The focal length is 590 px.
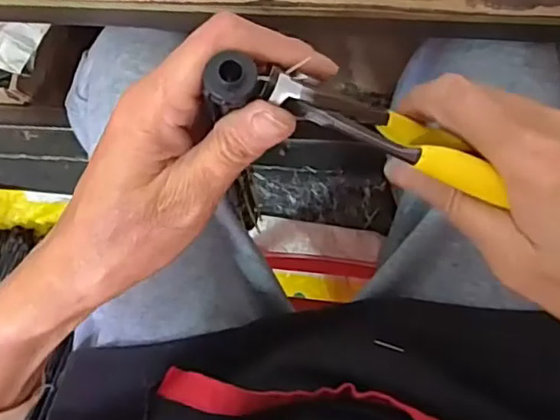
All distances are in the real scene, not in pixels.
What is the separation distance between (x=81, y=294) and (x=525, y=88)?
350mm

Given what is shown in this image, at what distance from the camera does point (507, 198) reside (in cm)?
22.1

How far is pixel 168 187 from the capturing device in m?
0.23

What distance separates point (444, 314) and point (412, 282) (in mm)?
39

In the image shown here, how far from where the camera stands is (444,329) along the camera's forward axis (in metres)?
0.50

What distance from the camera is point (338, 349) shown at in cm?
49.1

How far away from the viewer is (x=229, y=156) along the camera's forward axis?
0.22 meters

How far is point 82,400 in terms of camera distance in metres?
0.47

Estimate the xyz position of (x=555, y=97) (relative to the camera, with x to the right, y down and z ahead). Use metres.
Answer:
(0.209, -0.087, 0.438)

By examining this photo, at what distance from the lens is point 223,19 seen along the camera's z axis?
20.7 cm

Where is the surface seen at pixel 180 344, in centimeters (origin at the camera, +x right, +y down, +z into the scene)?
(-7.3, 9.6, 46.1)

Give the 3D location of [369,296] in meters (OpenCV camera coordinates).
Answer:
(0.074, 0.067, 0.503)

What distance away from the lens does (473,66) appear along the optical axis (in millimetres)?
446

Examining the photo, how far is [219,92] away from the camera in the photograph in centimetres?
20.7
